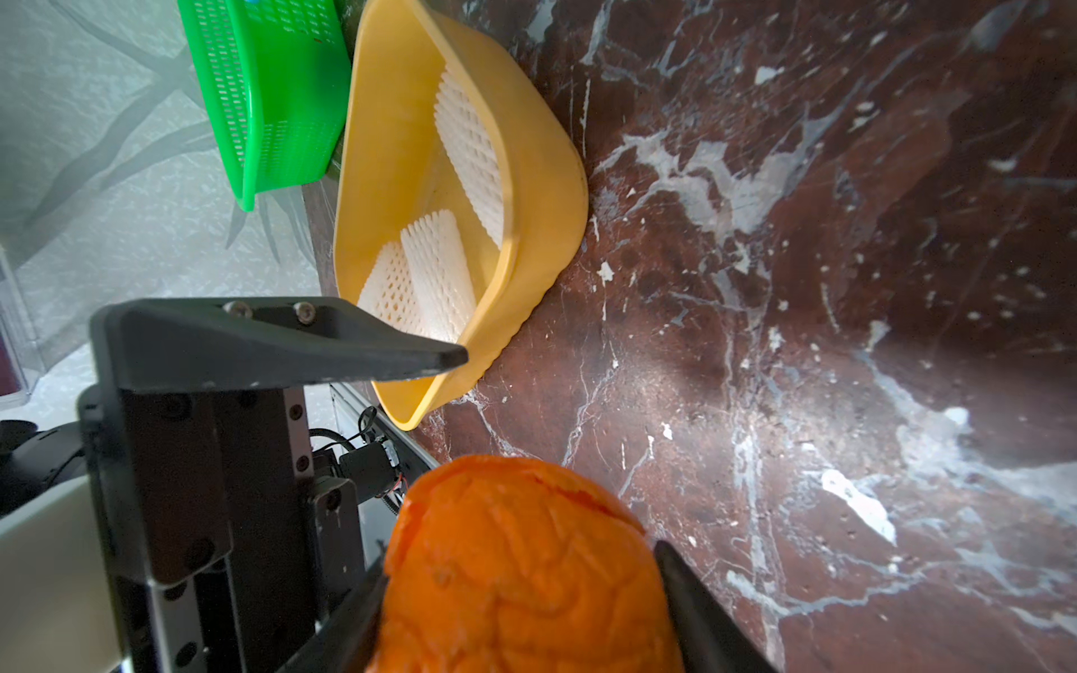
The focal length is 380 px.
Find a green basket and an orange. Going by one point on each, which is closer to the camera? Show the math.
Green basket: pixel (267, 47), depth ≈ 29.9 cm
Orange: pixel (521, 568), depth ≈ 6.8 cm
Depths: 6.8 < 29.9
Answer: orange
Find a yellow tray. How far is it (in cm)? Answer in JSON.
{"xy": [398, 178], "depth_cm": 28.4}
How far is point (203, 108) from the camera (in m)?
0.551
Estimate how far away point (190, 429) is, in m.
0.106
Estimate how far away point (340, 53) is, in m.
0.354
